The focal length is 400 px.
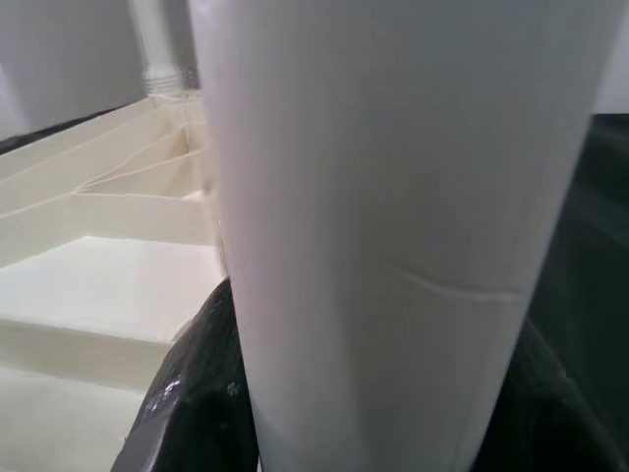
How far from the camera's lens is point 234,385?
0.06m

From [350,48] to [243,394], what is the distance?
4.9 centimetres

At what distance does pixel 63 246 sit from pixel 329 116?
277 mm

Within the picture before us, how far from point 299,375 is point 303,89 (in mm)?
38

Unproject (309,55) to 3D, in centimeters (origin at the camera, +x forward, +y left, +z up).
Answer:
(4.7, 0.1, 2.1)

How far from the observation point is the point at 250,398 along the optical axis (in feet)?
0.20

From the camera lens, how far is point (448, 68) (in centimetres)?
4.5

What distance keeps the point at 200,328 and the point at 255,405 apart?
15mm

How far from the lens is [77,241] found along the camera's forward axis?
0.877 ft

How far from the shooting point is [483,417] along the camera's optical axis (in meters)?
0.06

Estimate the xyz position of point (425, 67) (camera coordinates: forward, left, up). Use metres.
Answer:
(0.045, -0.013, 0.019)

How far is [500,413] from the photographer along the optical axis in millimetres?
57

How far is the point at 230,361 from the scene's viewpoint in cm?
5.9

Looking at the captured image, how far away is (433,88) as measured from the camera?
46 millimetres

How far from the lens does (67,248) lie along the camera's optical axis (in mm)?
261

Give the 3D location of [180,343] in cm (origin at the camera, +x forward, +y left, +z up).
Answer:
(6.4, 2.2, -1.8)
